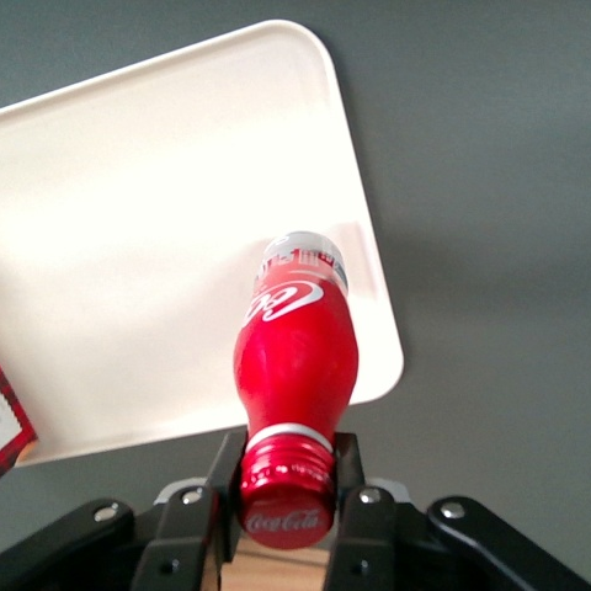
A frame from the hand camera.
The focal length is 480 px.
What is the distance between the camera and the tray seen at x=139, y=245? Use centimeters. approximately 34.3cm
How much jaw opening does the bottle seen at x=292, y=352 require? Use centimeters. approximately 3.9cm
